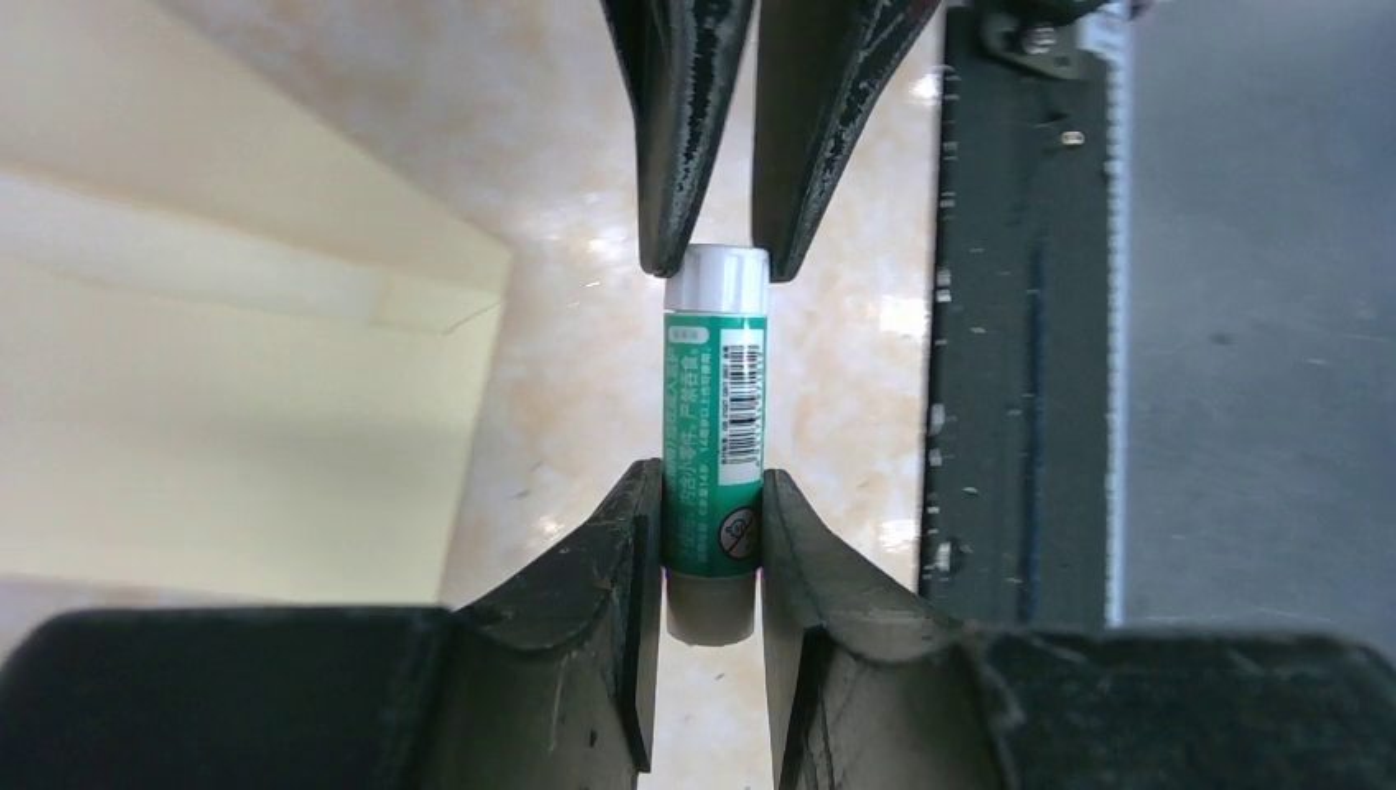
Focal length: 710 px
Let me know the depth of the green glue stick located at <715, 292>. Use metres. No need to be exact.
0.12 metres.
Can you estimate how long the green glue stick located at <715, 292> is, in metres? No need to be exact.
Approximately 0.07 metres.
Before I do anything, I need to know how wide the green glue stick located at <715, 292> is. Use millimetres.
It measures about 18 millimetres.
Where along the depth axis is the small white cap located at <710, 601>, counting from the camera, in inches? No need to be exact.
Its depth is about 5 inches.
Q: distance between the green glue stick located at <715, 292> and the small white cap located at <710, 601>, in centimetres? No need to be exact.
~6 centimetres
